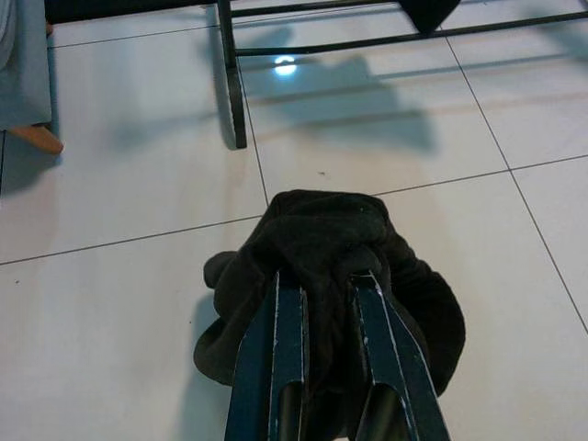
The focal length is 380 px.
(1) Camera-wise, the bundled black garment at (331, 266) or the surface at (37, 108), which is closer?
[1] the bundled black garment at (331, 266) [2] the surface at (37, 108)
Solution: 1
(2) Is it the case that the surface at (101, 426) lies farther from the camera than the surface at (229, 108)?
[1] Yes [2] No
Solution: 2
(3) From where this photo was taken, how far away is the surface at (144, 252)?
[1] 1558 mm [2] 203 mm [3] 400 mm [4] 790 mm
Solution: 4
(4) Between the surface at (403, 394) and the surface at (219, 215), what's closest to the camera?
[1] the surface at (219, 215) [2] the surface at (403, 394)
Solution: 2
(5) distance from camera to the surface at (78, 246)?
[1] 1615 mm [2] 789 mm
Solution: 2
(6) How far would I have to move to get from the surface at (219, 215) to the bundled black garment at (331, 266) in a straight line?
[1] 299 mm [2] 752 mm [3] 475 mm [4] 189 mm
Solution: 2
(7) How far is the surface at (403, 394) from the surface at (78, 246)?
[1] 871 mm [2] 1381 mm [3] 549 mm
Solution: 1
